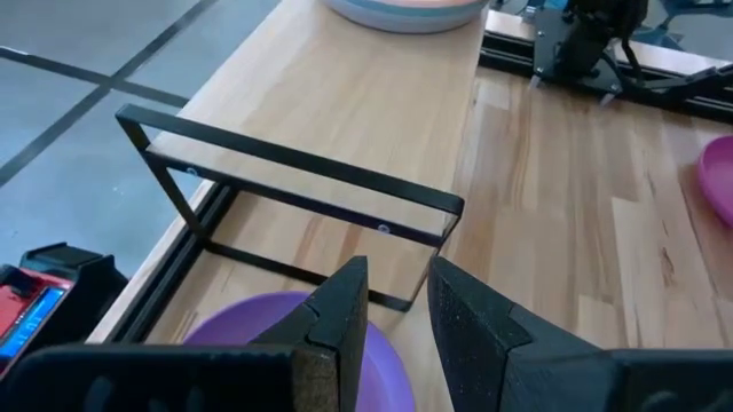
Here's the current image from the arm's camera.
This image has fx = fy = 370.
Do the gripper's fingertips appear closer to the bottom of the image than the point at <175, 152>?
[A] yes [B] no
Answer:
[A]
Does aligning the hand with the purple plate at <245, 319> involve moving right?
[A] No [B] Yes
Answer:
[A]
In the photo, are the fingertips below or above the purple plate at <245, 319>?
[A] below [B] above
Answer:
[B]
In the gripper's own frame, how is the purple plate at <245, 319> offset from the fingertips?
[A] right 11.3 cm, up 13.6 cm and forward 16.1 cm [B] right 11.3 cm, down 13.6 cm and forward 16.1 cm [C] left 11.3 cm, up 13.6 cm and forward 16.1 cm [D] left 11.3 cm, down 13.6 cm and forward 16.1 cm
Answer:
[D]
